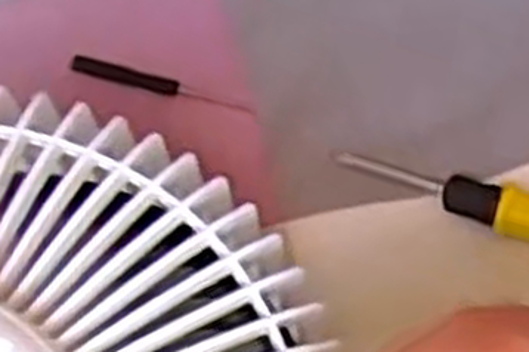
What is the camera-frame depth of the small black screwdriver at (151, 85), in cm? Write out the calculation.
Edges: (70, 61), (253, 110)
Physical size across the view ≈ 7.4 cm
Size in pixels = √((253 - 70)² + (110 - 61)²) = 189 px
Focal length ≈ 1170 px
Depth = focal length · physical size / size in pixels = 1170 · 7.4 / 189 = 45.8 cm
